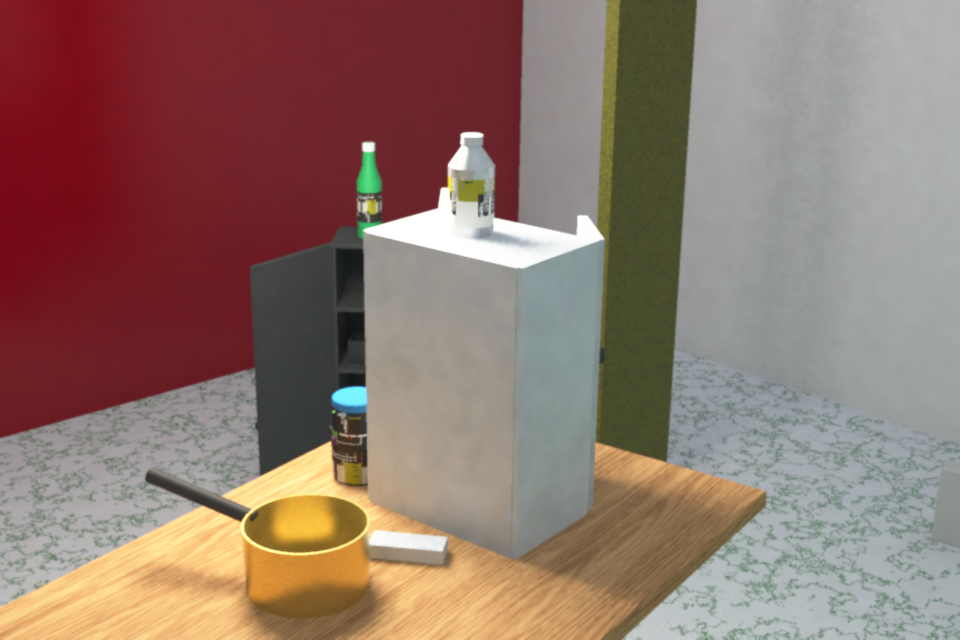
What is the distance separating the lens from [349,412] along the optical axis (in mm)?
1992

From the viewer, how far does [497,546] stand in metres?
1.834

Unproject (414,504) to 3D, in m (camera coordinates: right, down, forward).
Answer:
(-0.097, 0.275, 1.922)

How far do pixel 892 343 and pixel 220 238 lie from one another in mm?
2250

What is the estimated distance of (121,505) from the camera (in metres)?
3.602

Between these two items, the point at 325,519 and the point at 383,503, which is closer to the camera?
the point at 325,519

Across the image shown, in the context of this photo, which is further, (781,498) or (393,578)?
(781,498)

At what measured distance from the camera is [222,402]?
431.0 centimetres

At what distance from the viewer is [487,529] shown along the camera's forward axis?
183.8cm

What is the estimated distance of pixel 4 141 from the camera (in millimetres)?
3792

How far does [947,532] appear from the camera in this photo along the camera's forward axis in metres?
3.437

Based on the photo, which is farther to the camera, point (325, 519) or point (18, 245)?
point (18, 245)

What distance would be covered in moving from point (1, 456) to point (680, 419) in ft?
6.975

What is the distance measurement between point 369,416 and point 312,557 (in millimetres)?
337

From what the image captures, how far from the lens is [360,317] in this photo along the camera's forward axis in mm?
3362

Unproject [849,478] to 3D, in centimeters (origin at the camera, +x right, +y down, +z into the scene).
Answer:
(109.4, 46.9, 382.1)

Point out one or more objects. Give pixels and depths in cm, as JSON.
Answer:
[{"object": "bottle", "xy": [471, 190], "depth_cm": 179.4}, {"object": "block", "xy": [408, 547], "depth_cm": 180.5}]

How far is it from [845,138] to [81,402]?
2.602 metres
